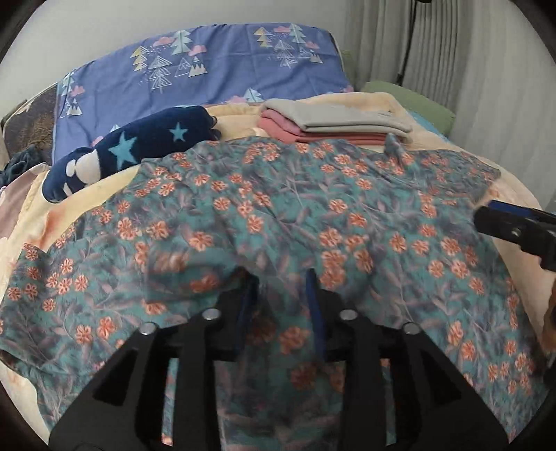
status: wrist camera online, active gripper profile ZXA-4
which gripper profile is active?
The active gripper profile is ZXA-4.
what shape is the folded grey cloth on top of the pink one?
flat, roughly rectangular
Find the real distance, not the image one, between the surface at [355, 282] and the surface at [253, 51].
106.3 centimeters
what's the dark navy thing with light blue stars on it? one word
pillow
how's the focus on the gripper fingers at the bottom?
soft and blurry
